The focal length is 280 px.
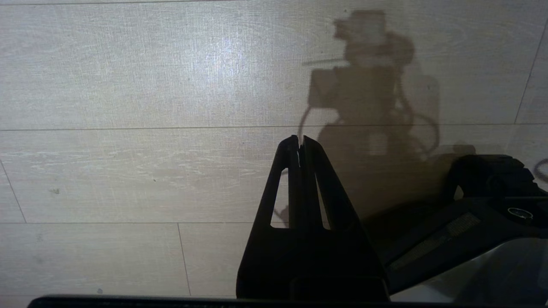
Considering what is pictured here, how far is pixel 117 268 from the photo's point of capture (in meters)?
0.599

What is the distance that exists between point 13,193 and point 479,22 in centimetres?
87.8

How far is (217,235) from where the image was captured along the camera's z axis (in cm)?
56.2

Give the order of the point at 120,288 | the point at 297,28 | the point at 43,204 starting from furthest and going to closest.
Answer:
the point at 120,288 > the point at 43,204 > the point at 297,28

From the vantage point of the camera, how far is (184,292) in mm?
614

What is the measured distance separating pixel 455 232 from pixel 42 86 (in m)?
0.648

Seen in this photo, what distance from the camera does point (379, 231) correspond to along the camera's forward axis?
54.1 centimetres

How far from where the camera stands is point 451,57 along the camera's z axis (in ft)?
1.437

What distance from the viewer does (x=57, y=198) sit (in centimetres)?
54.0

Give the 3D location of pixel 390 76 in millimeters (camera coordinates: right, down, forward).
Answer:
(185, -128, 450)

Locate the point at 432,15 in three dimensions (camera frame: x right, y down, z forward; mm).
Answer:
(236, -211, 417)

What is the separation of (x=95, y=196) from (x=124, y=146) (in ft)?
0.434

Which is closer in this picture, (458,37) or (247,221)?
(458,37)

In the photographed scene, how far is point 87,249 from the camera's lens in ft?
1.913

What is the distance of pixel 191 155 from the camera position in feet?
1.644

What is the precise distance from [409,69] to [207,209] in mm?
436

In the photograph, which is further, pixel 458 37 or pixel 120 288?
pixel 120 288

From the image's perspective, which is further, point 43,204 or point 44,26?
point 43,204

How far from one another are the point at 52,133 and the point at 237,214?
364mm

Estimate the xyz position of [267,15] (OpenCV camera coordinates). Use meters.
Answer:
(-0.013, -0.213, 0.419)

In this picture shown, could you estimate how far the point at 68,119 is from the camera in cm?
48.1

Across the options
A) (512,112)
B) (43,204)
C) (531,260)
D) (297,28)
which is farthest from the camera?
(43,204)

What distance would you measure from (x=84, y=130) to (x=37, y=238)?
0.943ft
